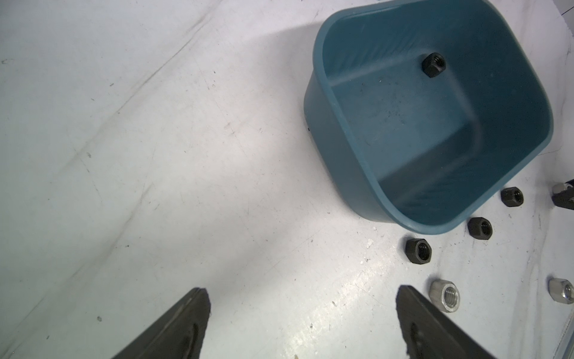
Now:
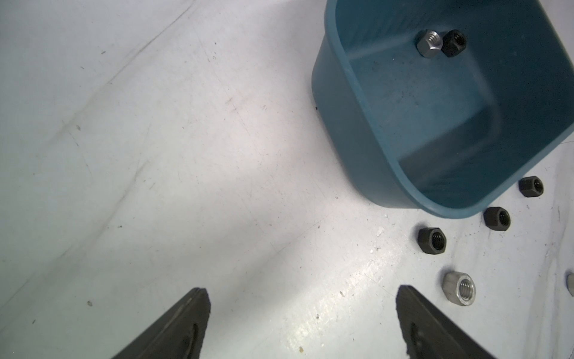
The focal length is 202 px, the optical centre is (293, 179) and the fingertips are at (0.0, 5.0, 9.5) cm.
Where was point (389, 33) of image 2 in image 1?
[375, 58]
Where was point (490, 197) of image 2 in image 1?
[469, 210]
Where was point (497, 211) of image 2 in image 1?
[479, 221]
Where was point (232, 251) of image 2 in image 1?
[231, 266]
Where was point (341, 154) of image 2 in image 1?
[332, 173]
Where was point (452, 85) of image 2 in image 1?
[435, 103]
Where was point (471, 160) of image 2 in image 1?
[454, 174]
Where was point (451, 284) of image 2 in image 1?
[437, 291]
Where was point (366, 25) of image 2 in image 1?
[354, 53]
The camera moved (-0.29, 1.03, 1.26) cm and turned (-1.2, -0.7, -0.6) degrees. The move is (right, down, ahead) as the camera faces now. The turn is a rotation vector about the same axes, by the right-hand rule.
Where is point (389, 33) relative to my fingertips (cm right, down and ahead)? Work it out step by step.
In image 1: (375, 58)
Lens distortion: small
Without the rotation = (375, 58) rotated by (1.2, 0.7, 0.6) degrees = (380, 52)
Shift in y = 52 - 33 = 19 px
Pixels from centre = 52 - 179 = -127 px
Depth = (focal length * move down - pixels from centre * move ahead) / shift = (202 * 1.03 - (-127) * 1.26) / 19 = (208.06 - (-160.02)) / 19 = 368.08 / 19 = 19.4 cm
Right of the camera ~ 9.2 cm
Down from the camera ~ -13.2 cm
Offset = (right, down, depth) - fingertips = (9.2, -13.2, 19.4) - (0.0, 5.0, 9.5) = (9.2, -18.2, 9.9) cm
Is that point where the fingertips would close? no
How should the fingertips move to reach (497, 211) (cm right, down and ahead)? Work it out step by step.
In image 1: (479, 221)
Lens distortion: small
Without the rotation = (479, 221) rotated by (1.2, 0.7, 0.6) degrees = (482, 219)
Shift in x = 482 - 497 = -15 px
Pixels from centre = 482 - 293 = 189 px
Depth = (focal length * move right - pixels from centre * move ahead) / shift = (202 * (-0.29) - 189 * 1.26) / (-15) = (-58.58 - 238.14) / (-15) = -296.72 / (-15) = 19.8 cm
Right of the camera ~ 20.1 cm
Down from the camera ~ 2.9 cm
Offset = (right, down, depth) - fingertips = (20.1, 2.9, 19.8) - (0.0, 5.0, 9.5) = (20.1, -2.1, 10.3) cm
Is that point where the fingertips would close? no
